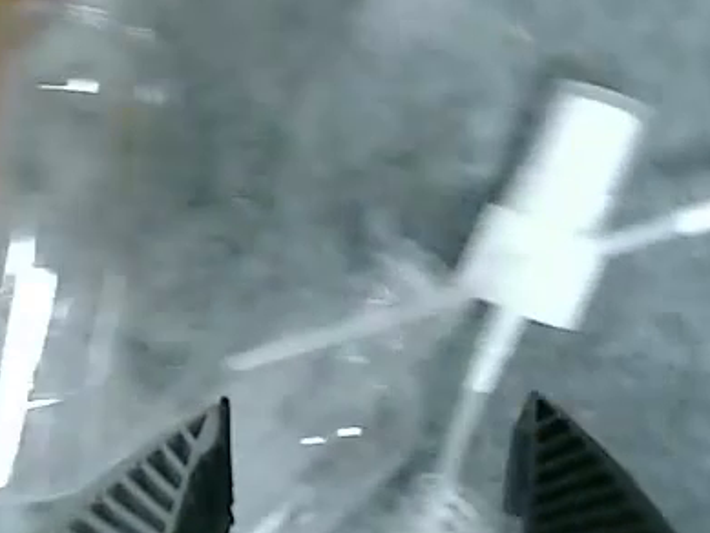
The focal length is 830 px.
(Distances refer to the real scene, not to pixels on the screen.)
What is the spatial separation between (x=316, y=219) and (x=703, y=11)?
75mm

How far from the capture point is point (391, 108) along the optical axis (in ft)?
0.502

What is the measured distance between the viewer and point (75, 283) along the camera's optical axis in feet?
0.538

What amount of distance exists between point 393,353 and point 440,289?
0.052 feet

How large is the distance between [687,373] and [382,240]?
6.2 centimetres

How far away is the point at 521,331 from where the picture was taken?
0.526 ft

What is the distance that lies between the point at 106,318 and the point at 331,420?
50mm

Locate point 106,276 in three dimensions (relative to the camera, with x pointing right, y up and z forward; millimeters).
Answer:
(-50, -2, 163)

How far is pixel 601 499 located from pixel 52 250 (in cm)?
11.4

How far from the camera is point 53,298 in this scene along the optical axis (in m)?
0.165

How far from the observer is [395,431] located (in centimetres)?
16.6

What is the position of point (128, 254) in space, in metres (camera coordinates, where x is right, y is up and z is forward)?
(-0.045, 0.002, 0.162)

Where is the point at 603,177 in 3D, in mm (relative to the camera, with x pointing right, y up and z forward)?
(43, 15, 148)

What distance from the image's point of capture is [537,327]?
0.525ft

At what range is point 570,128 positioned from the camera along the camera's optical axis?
0.146 metres

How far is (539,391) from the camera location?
16.3cm

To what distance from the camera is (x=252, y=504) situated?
6.80 inches
